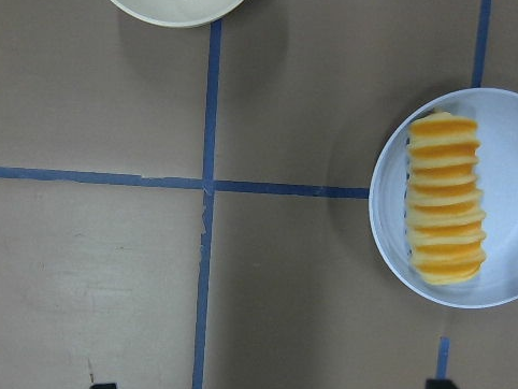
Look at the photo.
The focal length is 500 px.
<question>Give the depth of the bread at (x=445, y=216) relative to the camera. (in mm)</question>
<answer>About 434 mm.</answer>
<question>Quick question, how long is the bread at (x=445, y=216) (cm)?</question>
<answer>About 15.3 cm.</answer>
